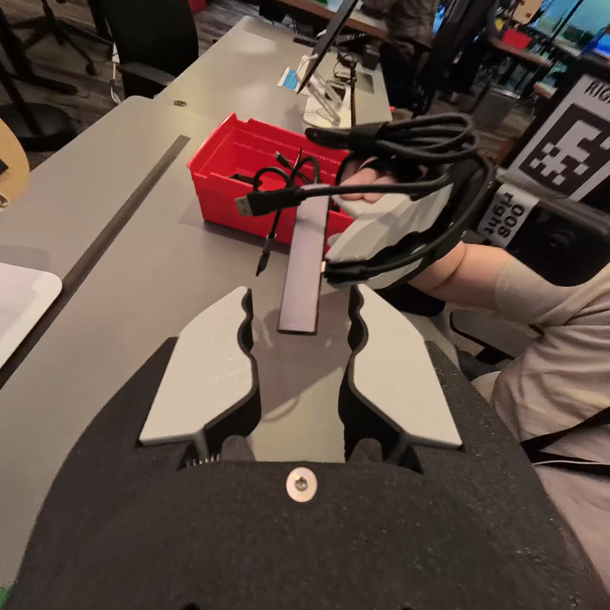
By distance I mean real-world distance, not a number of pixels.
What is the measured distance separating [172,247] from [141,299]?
10.4cm

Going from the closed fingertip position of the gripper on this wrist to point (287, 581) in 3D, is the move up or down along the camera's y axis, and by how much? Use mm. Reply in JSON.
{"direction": "down", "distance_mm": 50}

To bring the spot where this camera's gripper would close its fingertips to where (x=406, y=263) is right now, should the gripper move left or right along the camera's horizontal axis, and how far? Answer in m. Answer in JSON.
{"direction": "right", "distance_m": 0.066}

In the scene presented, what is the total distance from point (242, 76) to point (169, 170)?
684mm

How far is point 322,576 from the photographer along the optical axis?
39 mm

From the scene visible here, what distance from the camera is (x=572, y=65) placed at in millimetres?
566

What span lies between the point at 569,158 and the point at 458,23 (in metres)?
1.252

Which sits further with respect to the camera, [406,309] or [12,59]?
[12,59]

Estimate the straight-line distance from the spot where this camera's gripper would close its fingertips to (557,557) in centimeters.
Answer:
12.1

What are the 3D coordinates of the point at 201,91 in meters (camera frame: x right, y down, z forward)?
(-0.319, -0.660, 0.789)

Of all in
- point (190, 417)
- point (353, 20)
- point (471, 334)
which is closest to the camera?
point (190, 417)

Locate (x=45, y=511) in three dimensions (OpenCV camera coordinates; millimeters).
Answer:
(-49, 39, 49)

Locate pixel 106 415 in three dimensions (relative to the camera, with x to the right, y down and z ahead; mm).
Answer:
(-50, 28, 65)

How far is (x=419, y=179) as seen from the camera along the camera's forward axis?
0.153 meters

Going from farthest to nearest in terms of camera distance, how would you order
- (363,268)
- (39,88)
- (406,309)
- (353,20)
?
1. (39,88)
2. (353,20)
3. (406,309)
4. (363,268)

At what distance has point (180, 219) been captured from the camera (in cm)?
45.0

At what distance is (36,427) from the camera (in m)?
0.257

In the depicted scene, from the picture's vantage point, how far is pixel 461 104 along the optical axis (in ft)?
12.456

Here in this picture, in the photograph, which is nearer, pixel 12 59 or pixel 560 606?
pixel 560 606

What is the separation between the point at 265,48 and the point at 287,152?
1.042 m

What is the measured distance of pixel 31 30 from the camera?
6.524 ft

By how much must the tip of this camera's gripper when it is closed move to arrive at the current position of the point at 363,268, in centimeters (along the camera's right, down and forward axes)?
(3.4, -1.2, 0.2)

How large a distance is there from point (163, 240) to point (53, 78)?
2.534 m

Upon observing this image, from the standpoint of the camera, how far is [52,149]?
1.434m

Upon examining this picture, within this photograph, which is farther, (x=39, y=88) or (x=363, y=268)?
(x=39, y=88)

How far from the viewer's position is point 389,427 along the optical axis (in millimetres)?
64

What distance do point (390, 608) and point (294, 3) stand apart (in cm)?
202.1
